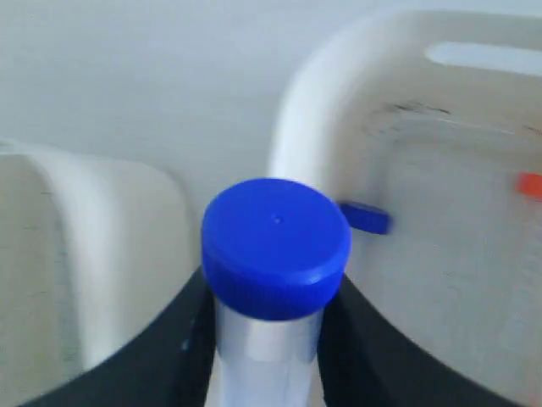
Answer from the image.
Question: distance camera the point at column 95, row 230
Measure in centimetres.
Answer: approximately 23.8 centimetres

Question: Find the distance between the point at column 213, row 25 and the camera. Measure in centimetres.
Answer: approximately 31.0 centimetres

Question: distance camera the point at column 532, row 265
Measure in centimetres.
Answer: approximately 25.7 centimetres

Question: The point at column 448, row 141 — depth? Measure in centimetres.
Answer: approximately 26.9 centimetres

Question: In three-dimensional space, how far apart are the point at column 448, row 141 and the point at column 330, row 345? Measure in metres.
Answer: approximately 0.225 metres

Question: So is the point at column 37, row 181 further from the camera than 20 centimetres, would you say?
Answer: yes

